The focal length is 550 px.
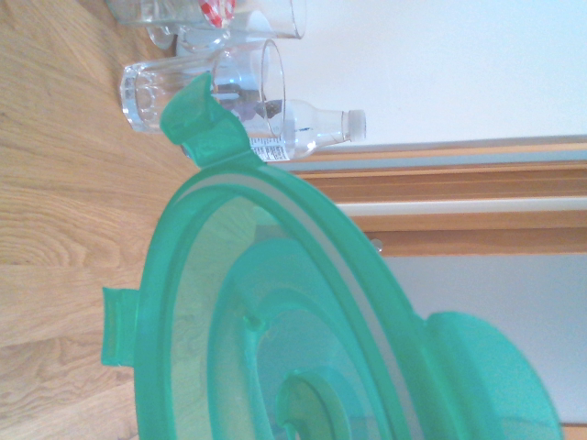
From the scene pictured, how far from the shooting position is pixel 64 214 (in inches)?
16.71

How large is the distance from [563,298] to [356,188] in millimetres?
990

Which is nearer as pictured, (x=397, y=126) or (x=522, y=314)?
(x=397, y=126)

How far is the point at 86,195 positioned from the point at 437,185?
201.2cm

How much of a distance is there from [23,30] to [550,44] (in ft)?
2.517

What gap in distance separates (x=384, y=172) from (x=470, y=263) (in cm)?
60.7

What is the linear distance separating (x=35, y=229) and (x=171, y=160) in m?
0.233

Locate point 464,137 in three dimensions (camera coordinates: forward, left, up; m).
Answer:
(1.075, -0.326, 0.151)

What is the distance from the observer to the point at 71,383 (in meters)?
0.427

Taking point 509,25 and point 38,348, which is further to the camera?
point 509,25

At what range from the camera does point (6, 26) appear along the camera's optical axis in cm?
37.0

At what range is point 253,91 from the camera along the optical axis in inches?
20.99

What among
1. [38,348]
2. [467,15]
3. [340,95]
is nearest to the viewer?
[38,348]

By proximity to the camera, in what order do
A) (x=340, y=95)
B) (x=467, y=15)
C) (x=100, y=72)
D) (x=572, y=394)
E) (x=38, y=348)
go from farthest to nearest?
(x=572, y=394) > (x=340, y=95) > (x=467, y=15) > (x=100, y=72) > (x=38, y=348)

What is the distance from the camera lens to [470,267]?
8.116 feet

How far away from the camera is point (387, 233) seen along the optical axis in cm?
255.8

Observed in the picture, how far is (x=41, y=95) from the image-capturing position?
403 mm

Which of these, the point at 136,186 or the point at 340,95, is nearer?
the point at 136,186

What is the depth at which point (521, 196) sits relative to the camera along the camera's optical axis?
2.238 m

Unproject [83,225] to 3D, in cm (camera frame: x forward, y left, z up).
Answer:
(44.8, 16.9, -0.8)

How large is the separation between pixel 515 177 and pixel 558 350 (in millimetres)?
755

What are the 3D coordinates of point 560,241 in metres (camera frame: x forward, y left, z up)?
(2.414, -1.143, -0.113)

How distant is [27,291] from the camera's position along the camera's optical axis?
15.04 inches
